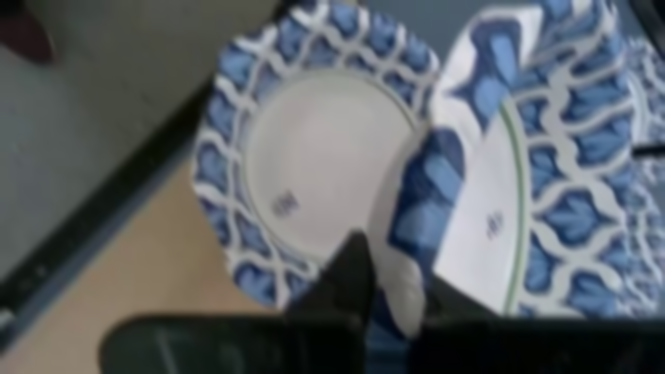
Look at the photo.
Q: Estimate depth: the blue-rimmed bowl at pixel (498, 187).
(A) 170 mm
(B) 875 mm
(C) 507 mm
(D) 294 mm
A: (A)
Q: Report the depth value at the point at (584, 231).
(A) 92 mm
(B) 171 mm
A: (B)
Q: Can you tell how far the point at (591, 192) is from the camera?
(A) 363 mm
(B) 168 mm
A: (B)
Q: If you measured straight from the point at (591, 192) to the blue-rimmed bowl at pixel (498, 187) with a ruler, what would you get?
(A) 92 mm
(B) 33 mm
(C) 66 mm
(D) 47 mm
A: (D)
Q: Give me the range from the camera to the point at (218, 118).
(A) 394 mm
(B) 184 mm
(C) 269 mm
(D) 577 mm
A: (B)
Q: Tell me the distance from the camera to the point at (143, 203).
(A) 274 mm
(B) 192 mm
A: (B)
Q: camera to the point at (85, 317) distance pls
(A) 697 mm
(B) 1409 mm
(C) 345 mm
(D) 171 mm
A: (D)
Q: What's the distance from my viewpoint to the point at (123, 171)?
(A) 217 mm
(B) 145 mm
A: (A)
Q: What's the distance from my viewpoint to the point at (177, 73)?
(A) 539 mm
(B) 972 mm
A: (B)
